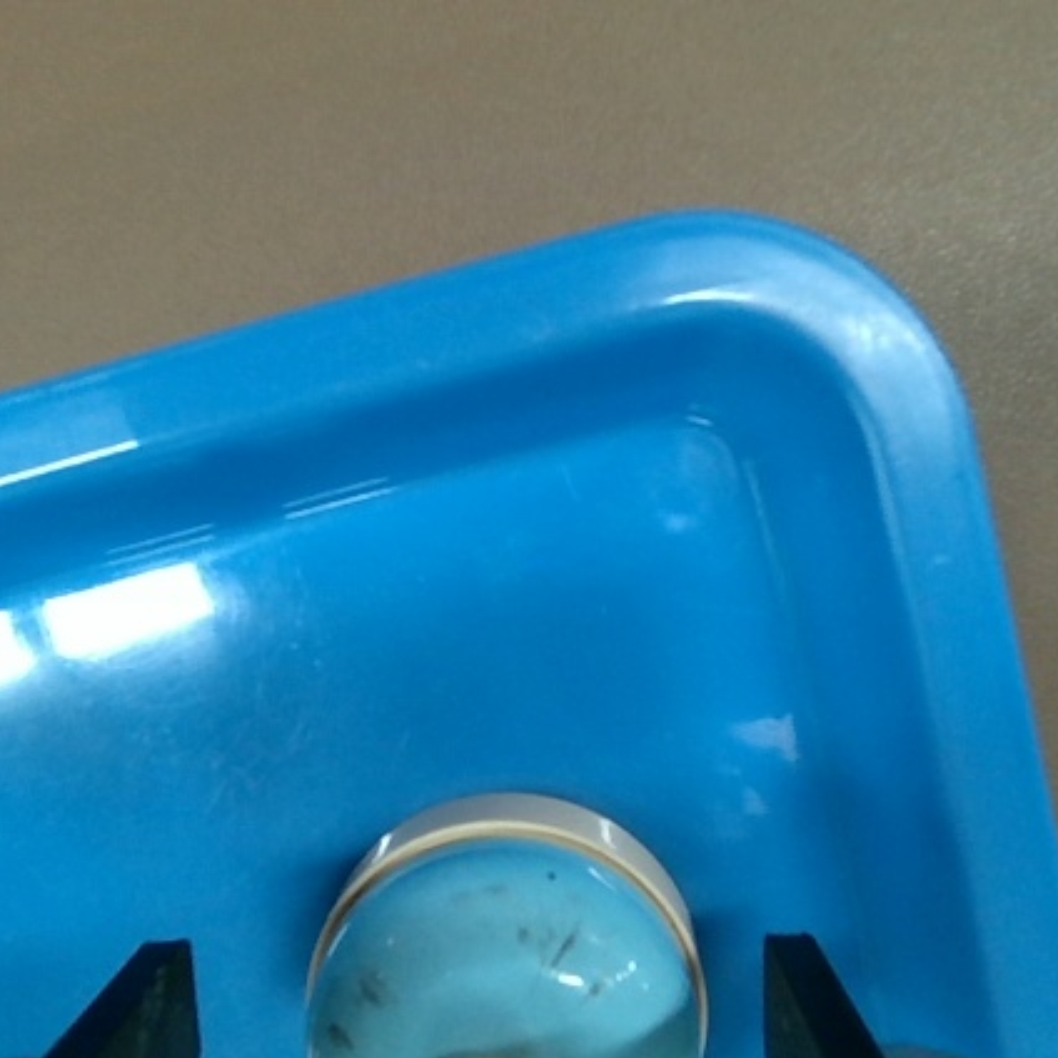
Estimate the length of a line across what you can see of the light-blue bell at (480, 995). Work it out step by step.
Physical size ≈ 5.9 cm
Edge pixels: (308, 995), (707, 995)
Apparent size = 707 - 308 = 399 px
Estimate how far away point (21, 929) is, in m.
0.168
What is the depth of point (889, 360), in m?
0.125
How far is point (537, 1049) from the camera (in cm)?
12.8
